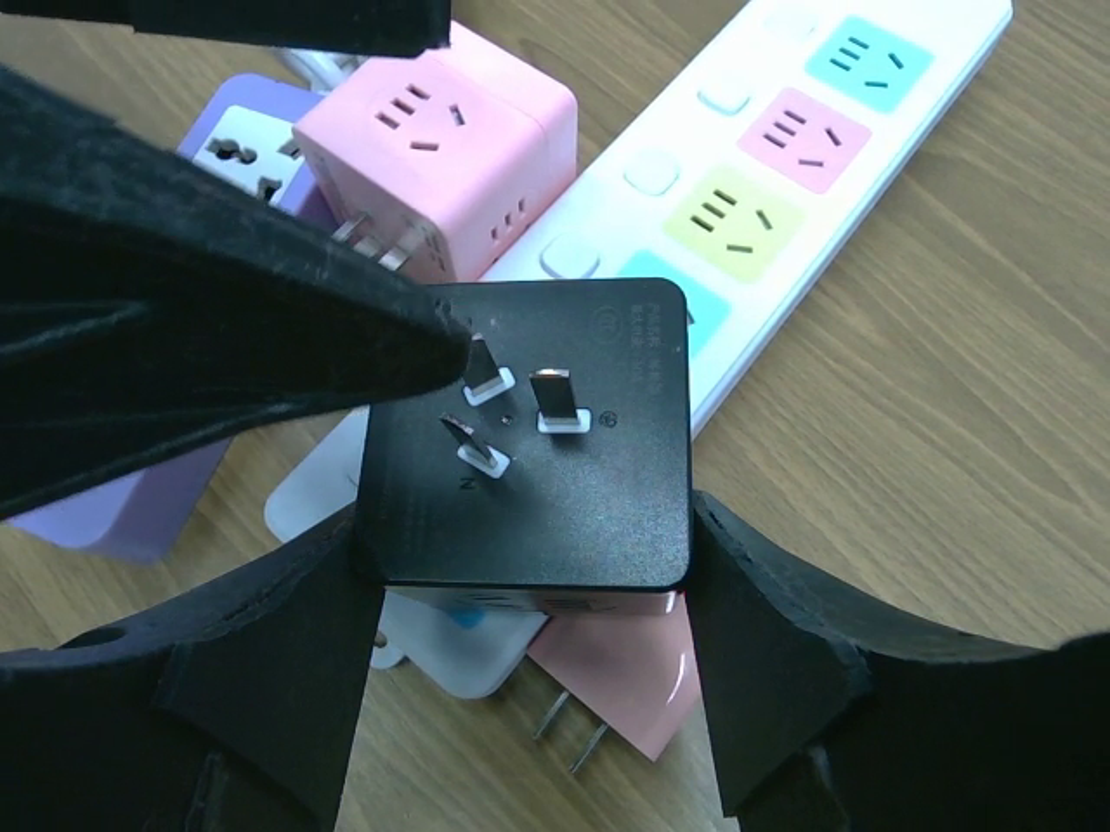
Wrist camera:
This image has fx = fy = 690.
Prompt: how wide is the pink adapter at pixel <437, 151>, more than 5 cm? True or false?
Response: True.

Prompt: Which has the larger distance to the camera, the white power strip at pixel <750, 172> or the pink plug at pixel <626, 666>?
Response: My answer is the white power strip.

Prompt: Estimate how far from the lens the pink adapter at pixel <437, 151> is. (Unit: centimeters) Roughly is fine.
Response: Around 19 cm.

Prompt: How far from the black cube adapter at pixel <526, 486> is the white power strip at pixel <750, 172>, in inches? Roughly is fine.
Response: My estimate is 6 in.

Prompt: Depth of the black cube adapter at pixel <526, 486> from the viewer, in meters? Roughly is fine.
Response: Roughly 0.12 m from the viewpoint.

